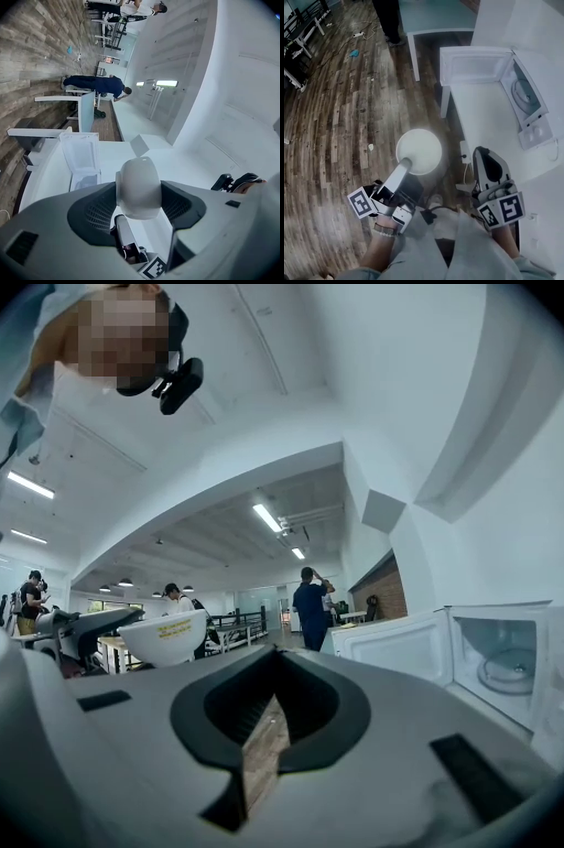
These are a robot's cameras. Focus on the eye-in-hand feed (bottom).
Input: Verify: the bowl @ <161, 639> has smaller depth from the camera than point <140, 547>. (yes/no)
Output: Yes.
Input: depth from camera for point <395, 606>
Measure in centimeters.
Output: 156.8 centimeters.
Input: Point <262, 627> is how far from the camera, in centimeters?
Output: 453.9 centimeters.
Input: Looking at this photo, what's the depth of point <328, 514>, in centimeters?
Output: 301.1 centimeters.
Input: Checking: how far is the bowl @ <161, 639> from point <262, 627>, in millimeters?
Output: 4745 millimeters.
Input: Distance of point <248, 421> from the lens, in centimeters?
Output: 128.6 centimeters.
